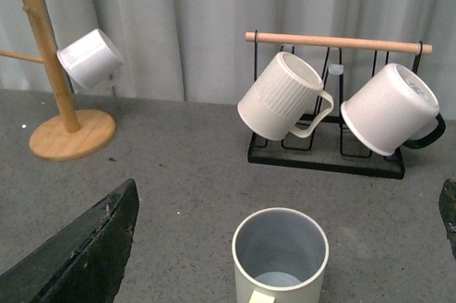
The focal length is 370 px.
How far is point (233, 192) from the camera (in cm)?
49.4
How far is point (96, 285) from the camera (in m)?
0.08
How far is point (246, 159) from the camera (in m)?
0.56
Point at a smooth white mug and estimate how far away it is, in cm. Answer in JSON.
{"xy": [91, 58], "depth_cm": 52.4}
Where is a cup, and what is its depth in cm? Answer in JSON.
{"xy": [289, 86], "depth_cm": 45.7}
